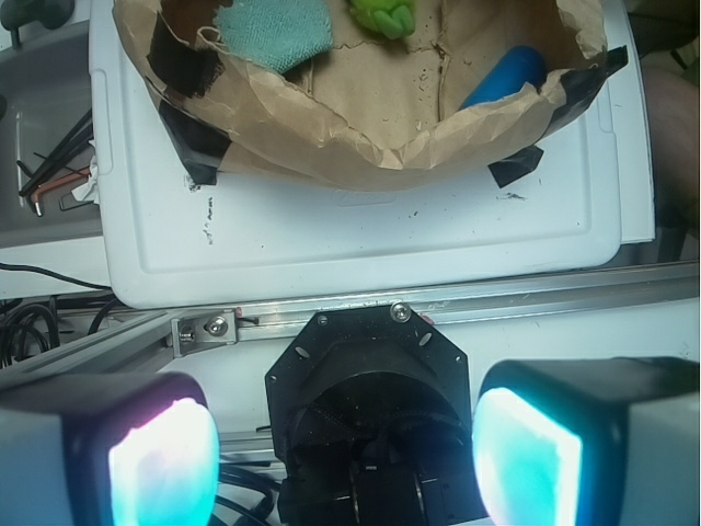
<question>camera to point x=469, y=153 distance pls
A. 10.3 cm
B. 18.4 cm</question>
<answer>B</answer>
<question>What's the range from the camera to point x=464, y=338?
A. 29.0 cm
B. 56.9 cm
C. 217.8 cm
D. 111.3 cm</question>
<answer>A</answer>
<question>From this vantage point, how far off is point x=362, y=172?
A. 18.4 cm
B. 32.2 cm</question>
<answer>A</answer>
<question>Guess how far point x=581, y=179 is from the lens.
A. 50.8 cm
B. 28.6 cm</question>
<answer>B</answer>
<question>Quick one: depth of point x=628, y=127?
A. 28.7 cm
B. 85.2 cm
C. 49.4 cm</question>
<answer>A</answer>
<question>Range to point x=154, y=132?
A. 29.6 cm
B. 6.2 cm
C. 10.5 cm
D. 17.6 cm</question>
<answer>A</answer>
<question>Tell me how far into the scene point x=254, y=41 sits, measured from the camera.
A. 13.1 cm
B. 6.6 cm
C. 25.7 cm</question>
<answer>C</answer>
